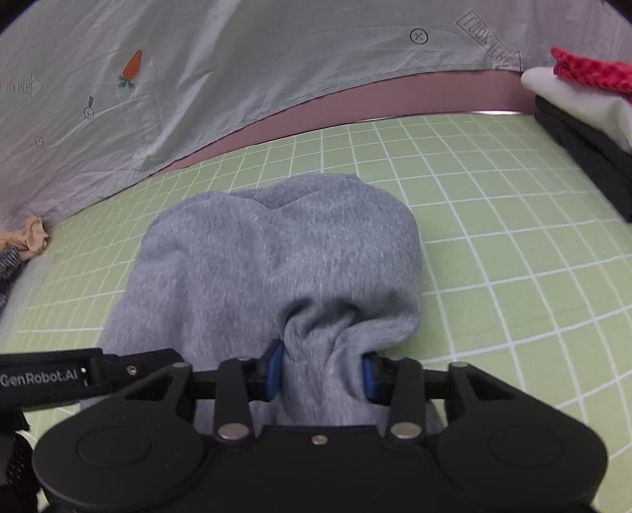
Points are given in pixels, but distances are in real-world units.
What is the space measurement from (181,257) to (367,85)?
0.364 meters

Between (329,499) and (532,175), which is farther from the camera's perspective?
(532,175)

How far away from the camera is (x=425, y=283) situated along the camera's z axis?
0.627ft

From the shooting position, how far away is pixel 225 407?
6.4 centimetres

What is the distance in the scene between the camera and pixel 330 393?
0.352ft

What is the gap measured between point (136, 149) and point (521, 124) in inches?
25.17

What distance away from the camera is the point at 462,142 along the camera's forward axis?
308 millimetres

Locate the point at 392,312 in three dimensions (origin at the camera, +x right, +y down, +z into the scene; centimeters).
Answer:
(3.2, 1.8, 13.1)

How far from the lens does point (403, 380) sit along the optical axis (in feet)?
0.259

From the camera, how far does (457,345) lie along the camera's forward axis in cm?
15.7

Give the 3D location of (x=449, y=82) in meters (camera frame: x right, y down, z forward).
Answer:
(0.195, -0.293, 0.352)

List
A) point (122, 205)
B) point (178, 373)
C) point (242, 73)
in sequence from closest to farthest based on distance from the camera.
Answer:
point (178, 373) → point (242, 73) → point (122, 205)

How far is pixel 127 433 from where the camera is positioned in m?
0.046

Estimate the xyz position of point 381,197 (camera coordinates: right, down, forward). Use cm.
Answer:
(3.5, -4.5, 17.0)

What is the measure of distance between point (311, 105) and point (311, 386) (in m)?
0.407

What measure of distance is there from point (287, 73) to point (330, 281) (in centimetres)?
38.1

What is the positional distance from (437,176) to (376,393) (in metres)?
0.245

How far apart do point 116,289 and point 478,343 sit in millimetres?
337

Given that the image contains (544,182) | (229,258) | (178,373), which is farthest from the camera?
(544,182)

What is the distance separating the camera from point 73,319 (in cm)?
25.0

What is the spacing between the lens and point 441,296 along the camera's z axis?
0.181 m

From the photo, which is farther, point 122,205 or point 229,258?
point 122,205

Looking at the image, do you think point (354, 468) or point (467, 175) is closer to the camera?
point (354, 468)
